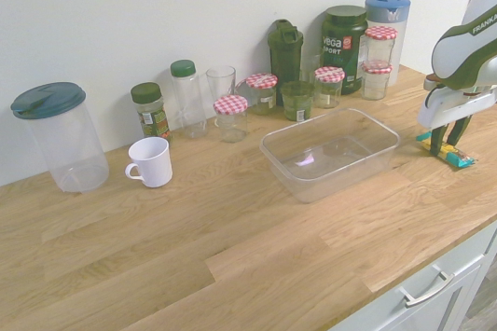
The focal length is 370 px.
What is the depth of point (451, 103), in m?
0.717
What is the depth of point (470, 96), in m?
0.711
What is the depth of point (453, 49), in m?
0.559
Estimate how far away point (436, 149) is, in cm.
80.2
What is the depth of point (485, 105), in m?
0.771
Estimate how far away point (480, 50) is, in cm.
51.6
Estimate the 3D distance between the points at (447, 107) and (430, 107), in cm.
4.1
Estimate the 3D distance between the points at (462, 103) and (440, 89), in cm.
7.8
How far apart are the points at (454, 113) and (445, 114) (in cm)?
2.8
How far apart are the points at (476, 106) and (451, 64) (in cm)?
25.0
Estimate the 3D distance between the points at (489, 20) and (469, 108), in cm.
29.3
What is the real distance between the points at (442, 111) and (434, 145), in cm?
11.2
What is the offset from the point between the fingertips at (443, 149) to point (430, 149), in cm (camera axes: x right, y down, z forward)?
-3.5, 0.0, -1.1
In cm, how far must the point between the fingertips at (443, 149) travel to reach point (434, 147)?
4.2
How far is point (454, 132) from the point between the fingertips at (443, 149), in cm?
4.4
